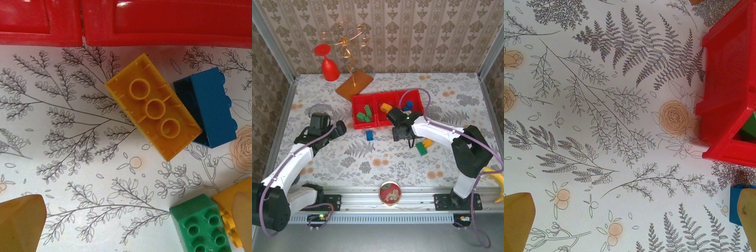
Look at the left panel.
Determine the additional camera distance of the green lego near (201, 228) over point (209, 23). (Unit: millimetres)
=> ~29mm
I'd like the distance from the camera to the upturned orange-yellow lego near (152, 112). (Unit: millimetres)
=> ~132mm
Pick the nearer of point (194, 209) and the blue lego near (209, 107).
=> The blue lego near (209, 107)
